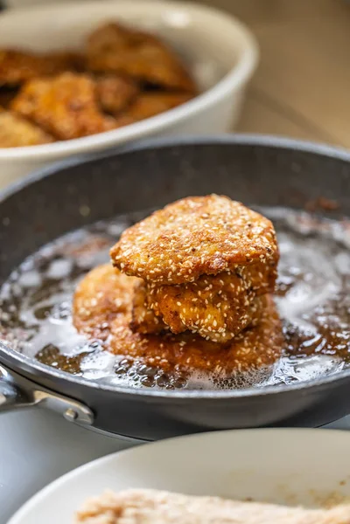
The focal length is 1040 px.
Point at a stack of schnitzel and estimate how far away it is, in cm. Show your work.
Position in the image: (189, 289)
Edges: (73, 313), (276, 272)
Size in pixels = √((276 - 73)² + (313 - 272)²) = 207 px
Actual size ≈ 12.5 cm
Depth = focal length × actual size / size in pixels = 1040 × 12.5 / 207 = 62.8 cm
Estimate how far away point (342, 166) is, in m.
0.765
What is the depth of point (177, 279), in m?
0.606
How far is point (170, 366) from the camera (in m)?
0.628
